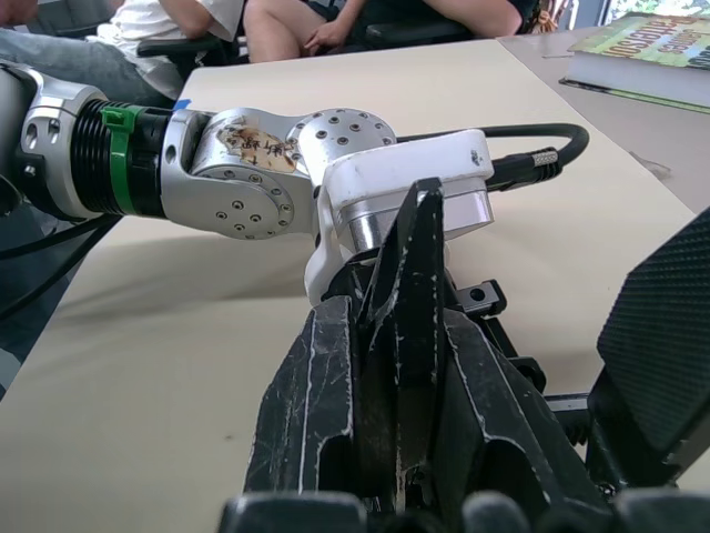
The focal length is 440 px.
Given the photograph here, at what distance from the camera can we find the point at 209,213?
0.213 metres

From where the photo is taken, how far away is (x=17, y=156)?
0.190 metres

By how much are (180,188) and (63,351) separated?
10.8 centimetres

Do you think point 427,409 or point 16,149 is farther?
point 16,149

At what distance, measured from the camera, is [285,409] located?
0.062 metres

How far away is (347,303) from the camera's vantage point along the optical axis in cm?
9.2

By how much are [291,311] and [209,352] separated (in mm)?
46

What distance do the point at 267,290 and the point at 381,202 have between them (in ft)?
0.465

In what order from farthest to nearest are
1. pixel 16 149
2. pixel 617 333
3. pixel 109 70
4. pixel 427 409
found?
pixel 109 70 → pixel 16 149 → pixel 617 333 → pixel 427 409

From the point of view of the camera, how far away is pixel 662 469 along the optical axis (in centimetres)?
8.6

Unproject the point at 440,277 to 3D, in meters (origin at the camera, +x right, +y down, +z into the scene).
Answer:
(0.013, 0.001, 0.069)

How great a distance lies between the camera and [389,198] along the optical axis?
0.392ft

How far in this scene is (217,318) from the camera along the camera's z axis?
233 millimetres

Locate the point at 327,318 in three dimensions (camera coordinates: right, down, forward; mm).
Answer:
(-6, 9, 81)

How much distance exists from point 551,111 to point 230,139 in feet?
1.048

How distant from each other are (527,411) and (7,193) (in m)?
0.238

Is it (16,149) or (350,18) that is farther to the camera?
(350,18)

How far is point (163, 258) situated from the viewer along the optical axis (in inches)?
10.65

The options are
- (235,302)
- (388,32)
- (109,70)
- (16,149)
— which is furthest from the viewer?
(109,70)

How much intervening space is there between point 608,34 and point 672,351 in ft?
1.631

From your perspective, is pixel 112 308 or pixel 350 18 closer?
pixel 112 308

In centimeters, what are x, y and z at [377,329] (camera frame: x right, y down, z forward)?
(0.3, 1.0, 7.1)

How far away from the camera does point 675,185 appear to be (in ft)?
0.965
